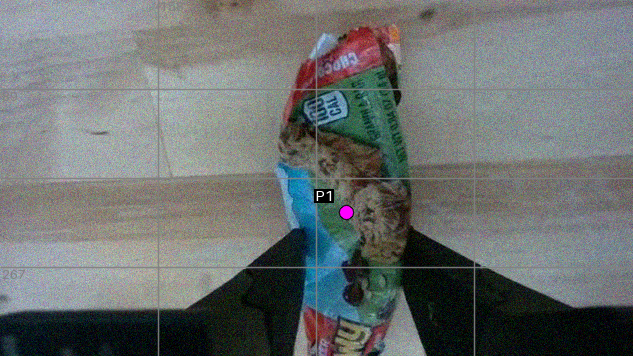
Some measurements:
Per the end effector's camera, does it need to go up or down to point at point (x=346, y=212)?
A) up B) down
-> A) up
